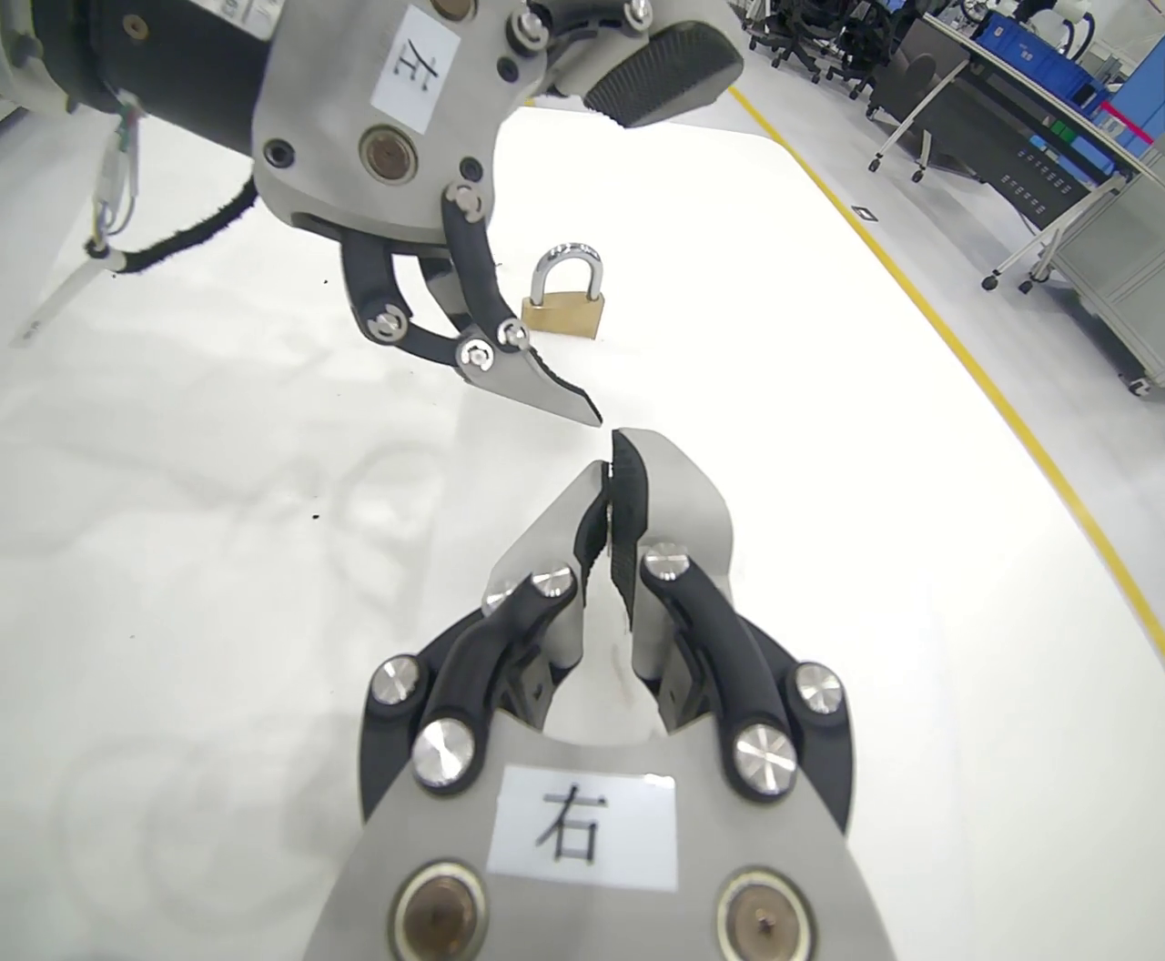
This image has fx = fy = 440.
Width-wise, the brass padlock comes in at four centimetres.
